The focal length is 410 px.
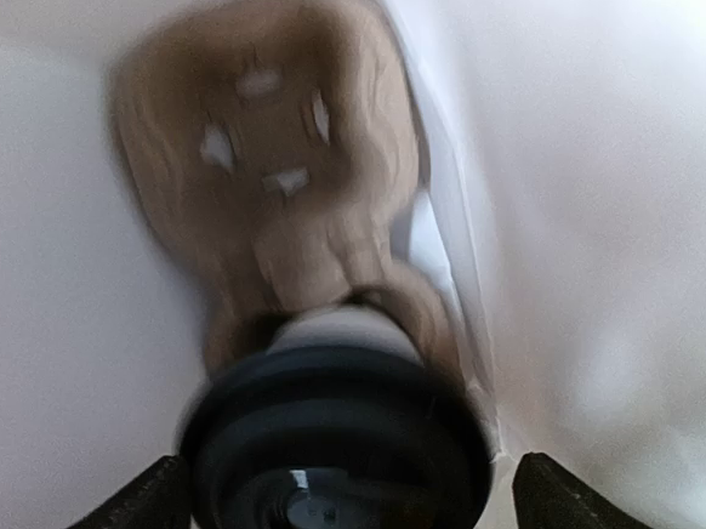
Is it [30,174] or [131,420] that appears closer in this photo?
[30,174]

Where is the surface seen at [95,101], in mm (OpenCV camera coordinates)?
(-132, -84, 171)

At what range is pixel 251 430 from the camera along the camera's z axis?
100 millimetres

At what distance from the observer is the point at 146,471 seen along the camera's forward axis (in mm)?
80

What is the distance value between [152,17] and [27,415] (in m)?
0.251

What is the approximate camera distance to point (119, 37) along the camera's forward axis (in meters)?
0.165

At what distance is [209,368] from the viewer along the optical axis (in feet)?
0.684

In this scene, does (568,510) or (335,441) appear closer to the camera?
(568,510)

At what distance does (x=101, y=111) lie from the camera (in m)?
0.172

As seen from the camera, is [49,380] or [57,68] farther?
[49,380]

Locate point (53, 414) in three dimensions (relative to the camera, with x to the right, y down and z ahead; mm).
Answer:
(-188, 94, 200)

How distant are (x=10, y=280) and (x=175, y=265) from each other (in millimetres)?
109

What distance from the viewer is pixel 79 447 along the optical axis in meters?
0.207

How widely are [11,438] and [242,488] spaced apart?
23.5cm

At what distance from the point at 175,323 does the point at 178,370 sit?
28 mm

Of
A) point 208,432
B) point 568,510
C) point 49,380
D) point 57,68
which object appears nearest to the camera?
point 568,510

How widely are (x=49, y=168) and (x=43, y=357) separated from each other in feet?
0.363

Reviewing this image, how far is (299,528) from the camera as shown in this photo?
0.330ft

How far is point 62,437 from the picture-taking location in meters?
0.203

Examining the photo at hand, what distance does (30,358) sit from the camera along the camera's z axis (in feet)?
0.625

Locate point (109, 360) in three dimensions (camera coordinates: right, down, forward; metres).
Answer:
(-0.137, 0.054, 0.199)

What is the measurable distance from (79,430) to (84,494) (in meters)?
0.060

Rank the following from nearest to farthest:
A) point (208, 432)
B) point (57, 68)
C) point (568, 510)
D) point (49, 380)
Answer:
point (568, 510)
point (208, 432)
point (57, 68)
point (49, 380)
